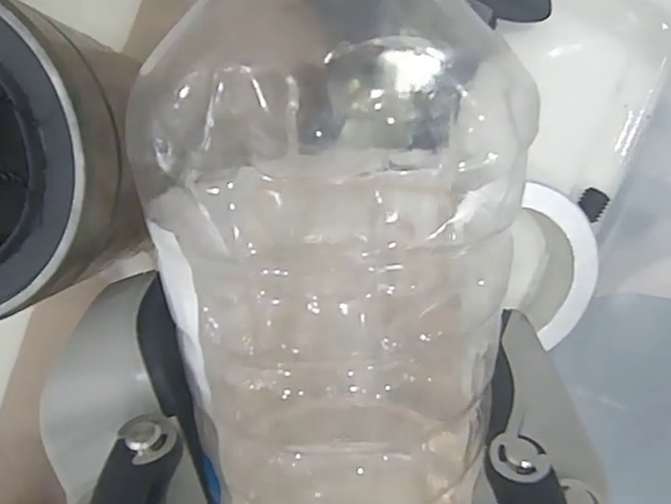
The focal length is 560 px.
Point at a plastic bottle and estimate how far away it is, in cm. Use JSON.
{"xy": [329, 133], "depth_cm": 7.5}
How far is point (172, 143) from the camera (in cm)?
7.9
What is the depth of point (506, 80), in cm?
8.2
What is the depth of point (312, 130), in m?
0.07
